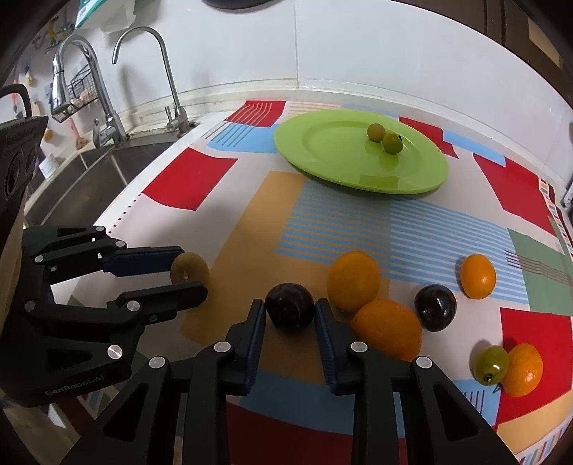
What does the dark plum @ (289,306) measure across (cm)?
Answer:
Around 2.5 centimetres.
